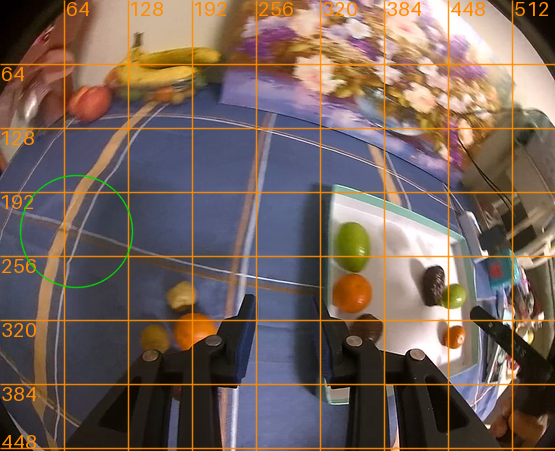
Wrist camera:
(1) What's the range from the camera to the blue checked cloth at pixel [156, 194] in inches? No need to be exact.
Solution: The range from the camera to the blue checked cloth at pixel [156, 194] is 8 in.
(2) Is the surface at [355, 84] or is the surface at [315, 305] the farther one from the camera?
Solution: Of the surface at [355, 84] and the surface at [315, 305], the one farther from the camera is the surface at [355, 84].
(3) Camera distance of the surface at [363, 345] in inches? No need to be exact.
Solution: The estimated depth of the surface at [363, 345] from the camera is 3 in.
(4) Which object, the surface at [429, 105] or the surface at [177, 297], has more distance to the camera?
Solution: Of the surface at [429, 105] and the surface at [177, 297], the more distant from the viewpoint is the surface at [429, 105].
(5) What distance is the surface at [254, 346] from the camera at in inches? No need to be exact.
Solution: The camera is separated from the surface at [254, 346] by 7 in.
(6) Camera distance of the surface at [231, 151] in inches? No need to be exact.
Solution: The distance between the lens and the surface at [231, 151] is 10 in.
